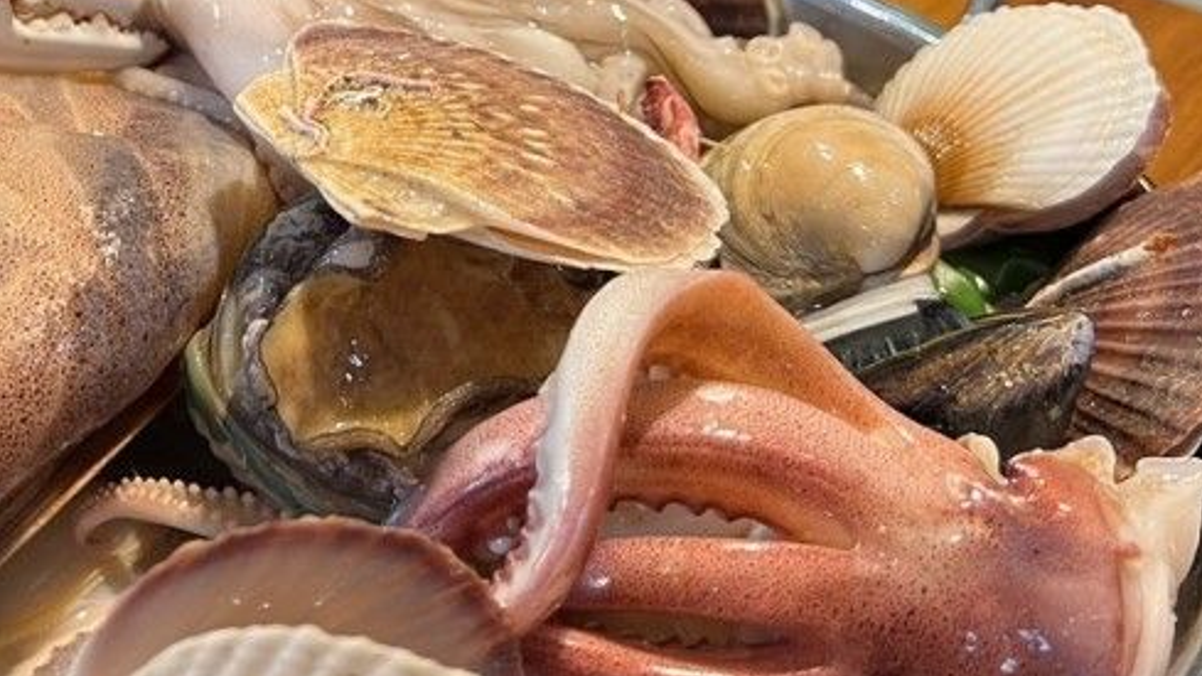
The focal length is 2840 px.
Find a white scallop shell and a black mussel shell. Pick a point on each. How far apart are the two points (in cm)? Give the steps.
White scallop shell: pixel (1033, 111), depth ≈ 62.8 cm
Black mussel shell: pixel (994, 379), depth ≈ 54.1 cm
Offset across the image ≈ 6.0 cm
Depth offset = 62.8 - 54.1 = 8.7 cm
Total distance = √(offset across the image² + depth offset²) = √(6.0² + 8.7²) = 10.6 cm
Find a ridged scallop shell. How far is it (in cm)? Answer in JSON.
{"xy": [242, 598], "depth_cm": 46.0}
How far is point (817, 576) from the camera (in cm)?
48.5
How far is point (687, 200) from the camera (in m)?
0.530
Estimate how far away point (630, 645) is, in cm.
49.0
